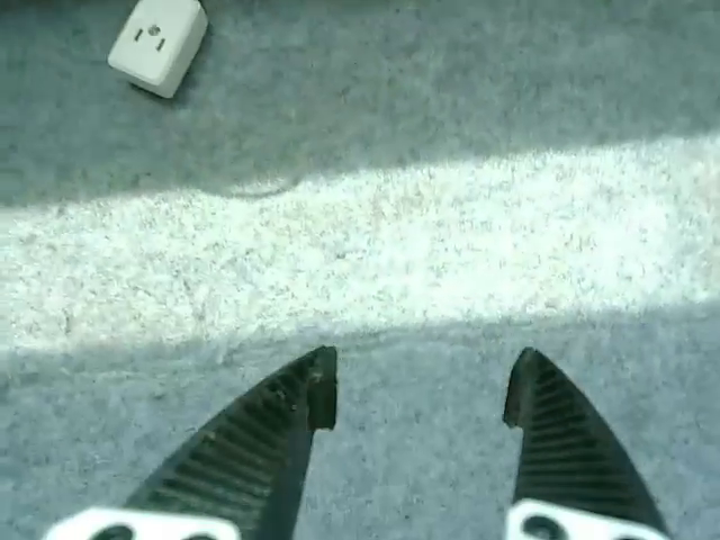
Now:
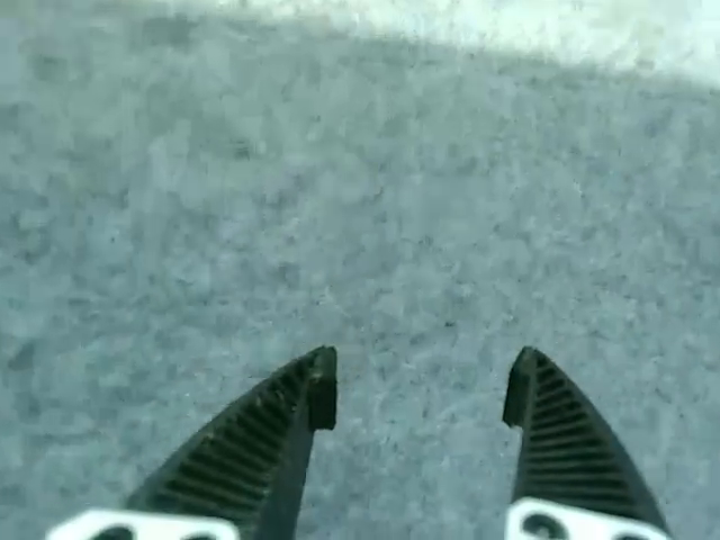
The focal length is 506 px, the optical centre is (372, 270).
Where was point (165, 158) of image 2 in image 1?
hidden
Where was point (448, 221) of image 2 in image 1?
[431, 452]
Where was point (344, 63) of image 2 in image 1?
[357, 353]
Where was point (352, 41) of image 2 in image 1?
[361, 335]
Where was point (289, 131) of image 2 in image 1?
hidden
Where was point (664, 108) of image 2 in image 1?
[584, 339]
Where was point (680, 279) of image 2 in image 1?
hidden
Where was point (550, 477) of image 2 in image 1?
on the gripper
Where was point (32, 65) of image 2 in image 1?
[179, 395]
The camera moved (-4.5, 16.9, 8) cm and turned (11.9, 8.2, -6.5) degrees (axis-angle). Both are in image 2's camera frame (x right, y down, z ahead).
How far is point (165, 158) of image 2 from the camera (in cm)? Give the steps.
Same point in image 1: hidden, so can't triangulate
Depth ≈ 15.6 cm
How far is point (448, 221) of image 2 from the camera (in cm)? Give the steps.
Same point in image 1: (431, 452)
Lens distortion: small
Corrected for the turn = (431, 452) rotated by (-11.9, -8.2, 6.5) degrees = (331, 583)
Parallax in y = 583 − 221 = 362 px
Pixels from centre = 583 − 270 = 313 px
Depth = (focal length × move down − pixels from centre × move ahead) / parallax = (506 × 16.9 − 313 × 8) / 362 = (8551.4 − 2504) / 362 = 6047.4 / 362 = 16.7 cm
